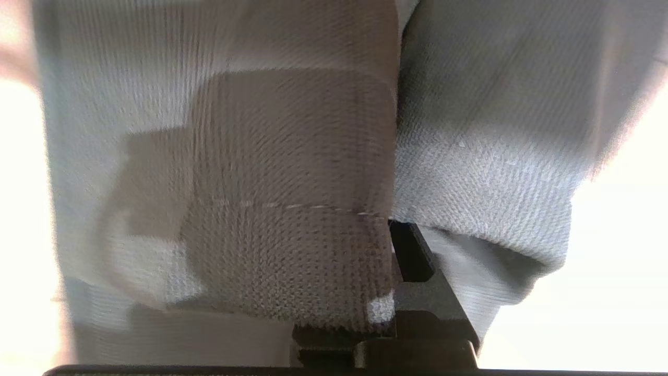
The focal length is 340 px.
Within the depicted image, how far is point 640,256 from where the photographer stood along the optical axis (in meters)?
0.191

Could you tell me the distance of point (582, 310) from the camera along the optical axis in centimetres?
20.1

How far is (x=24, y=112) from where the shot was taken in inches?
7.03

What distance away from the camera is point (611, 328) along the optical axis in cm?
20.2

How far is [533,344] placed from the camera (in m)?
0.209

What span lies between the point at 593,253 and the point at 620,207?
0.097 feet

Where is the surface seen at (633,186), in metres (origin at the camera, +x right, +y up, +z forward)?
(0.164, 0.000, 0.183)

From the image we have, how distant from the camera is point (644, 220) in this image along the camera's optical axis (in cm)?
18.7

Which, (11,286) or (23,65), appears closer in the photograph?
(23,65)

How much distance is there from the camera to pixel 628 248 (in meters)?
0.191

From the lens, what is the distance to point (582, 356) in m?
0.209

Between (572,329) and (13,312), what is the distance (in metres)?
0.341

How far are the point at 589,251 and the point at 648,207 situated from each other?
1.52 inches

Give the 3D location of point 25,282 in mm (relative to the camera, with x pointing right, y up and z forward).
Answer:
(-185, -57, 198)

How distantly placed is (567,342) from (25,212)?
332 mm

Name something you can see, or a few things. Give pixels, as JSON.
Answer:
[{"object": "woven bands", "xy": [292, 183]}]
